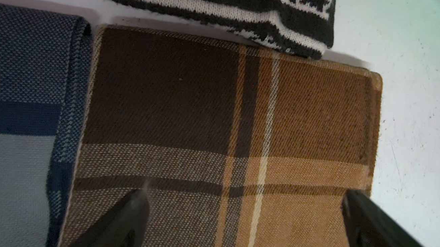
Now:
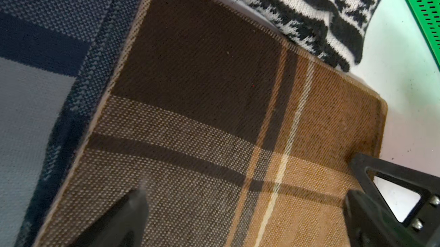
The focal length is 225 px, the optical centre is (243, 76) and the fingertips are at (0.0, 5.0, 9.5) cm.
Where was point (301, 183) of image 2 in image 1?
[287, 179]
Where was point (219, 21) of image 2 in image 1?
[167, 51]
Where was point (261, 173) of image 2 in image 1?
[239, 180]
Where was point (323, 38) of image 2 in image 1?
[277, 36]
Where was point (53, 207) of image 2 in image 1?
[59, 240]
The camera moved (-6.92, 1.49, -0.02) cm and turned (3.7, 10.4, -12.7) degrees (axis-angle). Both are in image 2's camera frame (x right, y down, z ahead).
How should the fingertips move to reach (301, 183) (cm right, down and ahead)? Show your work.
Match in image 1: (287, 179)
Lens distortion: small
With the camera's turn undone = (287, 179) rotated by (-3.7, -10.4, 12.7) degrees = (221, 199)
Disparity in x = 221 - 301 = -80 px
Pixels from centre = 221 - 243 = -22 px
Depth = (focal length * move right - pixels from centre * move ahead) / disparity = (225 * (-6.92) - (-22) * (-0.02)) / (-80) = (-1557 - 0.44) / (-80) = -1557.44 / (-80) = 19.5 cm
Right of the camera ~ 5.1 cm
Down from the camera ~ 8.6 cm
Offset = (right, down, depth) - fingertips = (5.1, 8.6, 19.5) - (0.0, 5.0, 9.5) = (5.1, 3.6, 10.0) cm
Between the fingers? no
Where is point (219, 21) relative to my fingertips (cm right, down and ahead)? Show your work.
Match in image 1: (167, 51)
Lens distortion: small
With the camera's turn undone = (167, 51) rotated by (-3.7, -10.4, 12.7) degrees = (126, 42)
Disparity in x = 126 - 219 = -93 px
Pixels from centre = 126 - 243 = -117 px
Depth = (focal length * move right - pixels from centre * move ahead) / disparity = (225 * (-6.92) - (-117) * (-0.02)) / (-93) = (-1557 - 2.34) / (-93) = -1559.34 / (-93) = 16.8 cm
Right of the camera ~ -1.8 cm
Down from the camera ~ -3.9 cm
Offset = (right, down, depth) - fingertips = (-1.8, -3.9, 16.8) - (0.0, 5.0, 9.5) = (-1.8, -8.9, 7.3) cm
Between the fingers? no
